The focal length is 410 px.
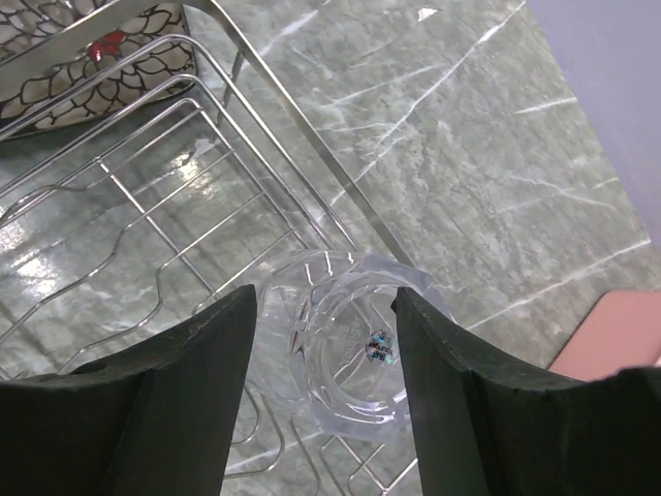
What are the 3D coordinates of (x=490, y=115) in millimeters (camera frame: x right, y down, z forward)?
(122, -105, 325)

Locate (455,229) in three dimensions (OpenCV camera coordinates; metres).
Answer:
(0.092, -0.012, 0.317)

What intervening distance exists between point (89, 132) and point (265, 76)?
116 mm

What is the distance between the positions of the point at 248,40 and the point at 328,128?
0.259ft

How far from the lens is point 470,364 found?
0.079 meters

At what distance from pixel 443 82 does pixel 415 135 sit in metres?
0.050

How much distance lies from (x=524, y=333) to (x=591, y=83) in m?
0.215

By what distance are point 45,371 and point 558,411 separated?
28.7cm

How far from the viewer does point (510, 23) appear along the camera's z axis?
0.331 meters

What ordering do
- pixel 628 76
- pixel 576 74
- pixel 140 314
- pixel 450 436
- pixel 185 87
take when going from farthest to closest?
pixel 576 74, pixel 628 76, pixel 140 314, pixel 185 87, pixel 450 436

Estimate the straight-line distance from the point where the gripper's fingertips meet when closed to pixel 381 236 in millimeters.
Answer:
158

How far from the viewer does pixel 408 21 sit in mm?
306

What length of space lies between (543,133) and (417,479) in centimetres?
29.7

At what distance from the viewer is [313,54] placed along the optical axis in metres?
0.286

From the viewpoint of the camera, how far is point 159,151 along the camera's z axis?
0.259m

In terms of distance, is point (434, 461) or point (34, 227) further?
point (34, 227)

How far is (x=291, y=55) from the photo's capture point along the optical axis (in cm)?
28.2

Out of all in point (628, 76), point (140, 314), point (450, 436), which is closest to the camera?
point (450, 436)

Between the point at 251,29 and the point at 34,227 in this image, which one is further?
the point at 251,29

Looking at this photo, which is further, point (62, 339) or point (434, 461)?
point (62, 339)

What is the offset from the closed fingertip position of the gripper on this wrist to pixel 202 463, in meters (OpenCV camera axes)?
(-0.026, 0.033, -0.055)

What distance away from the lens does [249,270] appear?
27.5 centimetres

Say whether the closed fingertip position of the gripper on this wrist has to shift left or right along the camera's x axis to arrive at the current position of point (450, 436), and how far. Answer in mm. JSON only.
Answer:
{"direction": "right", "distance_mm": 27}

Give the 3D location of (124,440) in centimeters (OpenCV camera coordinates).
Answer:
(-3.3, 3.0, 6.1)

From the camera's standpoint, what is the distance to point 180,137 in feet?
0.860

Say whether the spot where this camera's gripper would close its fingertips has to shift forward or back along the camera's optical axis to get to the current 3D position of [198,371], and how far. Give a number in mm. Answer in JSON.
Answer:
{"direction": "back", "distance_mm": 58}

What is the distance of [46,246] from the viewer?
242mm
